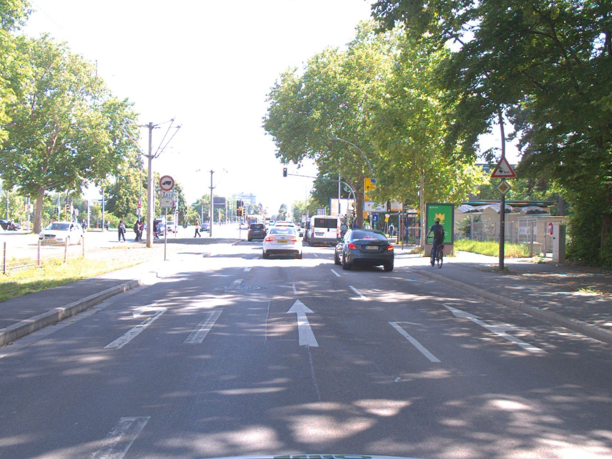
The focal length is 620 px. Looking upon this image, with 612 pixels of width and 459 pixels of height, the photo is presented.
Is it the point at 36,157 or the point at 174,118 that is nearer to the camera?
the point at 174,118

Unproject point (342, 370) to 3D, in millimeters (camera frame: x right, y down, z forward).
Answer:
(383, 1427, 6575)

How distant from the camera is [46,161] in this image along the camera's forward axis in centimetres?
5816

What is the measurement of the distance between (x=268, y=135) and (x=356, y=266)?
36900 mm

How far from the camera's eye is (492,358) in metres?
7.45

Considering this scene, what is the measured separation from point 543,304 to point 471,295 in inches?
101

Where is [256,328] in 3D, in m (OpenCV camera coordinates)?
(-0.74, 1.40, 9.17)

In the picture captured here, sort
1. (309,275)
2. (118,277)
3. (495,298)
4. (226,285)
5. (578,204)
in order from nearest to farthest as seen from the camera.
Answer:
(495,298) < (226,285) < (118,277) < (309,275) < (578,204)

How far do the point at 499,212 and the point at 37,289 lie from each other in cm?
3465

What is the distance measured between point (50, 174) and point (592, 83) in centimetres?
4933

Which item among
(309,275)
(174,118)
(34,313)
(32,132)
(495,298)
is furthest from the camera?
(32,132)

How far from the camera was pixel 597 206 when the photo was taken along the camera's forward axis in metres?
21.5

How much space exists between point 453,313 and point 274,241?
1660 centimetres

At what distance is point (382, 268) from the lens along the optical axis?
22.7 m

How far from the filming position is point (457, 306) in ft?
39.4

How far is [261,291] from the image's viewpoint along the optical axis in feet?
45.7

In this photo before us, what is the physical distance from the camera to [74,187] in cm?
6344

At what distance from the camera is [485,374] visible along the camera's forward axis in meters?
6.57

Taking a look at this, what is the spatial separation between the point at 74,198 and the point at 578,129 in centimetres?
5400

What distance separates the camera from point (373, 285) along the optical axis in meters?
16.0

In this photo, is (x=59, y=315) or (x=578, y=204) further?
(x=578, y=204)

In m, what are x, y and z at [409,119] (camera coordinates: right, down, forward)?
(5.83, -5.89, 35.03)
